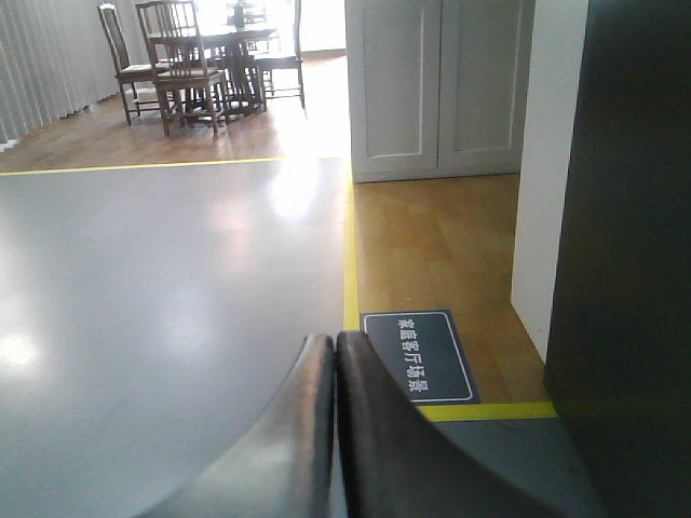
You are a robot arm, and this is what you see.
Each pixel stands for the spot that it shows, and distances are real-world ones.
The straight-line distance between the spot at pixel <645, 150> and the spot at pixel <92, 237> is 7.8 feet.
In this image, the depth of the spot at pixel <527, 428> is roughly 4.1 feet.
The straight-line distance between the spot at pixel <527, 428> and the spot at pixel <452, 323> is 1.5 feet.
In this image, the spot at pixel <365, 195> is behind the spot at pixel <156, 301> by roughly 2.5 feet.
The depth of the spot at pixel <92, 237> is 8.3 feet.
In camera coordinates, the spot at pixel <452, 323> has a depth of 5.5 feet.
Of the spot at pixel <645, 150> and the spot at pixel <31, 394>, the one nearer the lens is the spot at pixel <645, 150>.
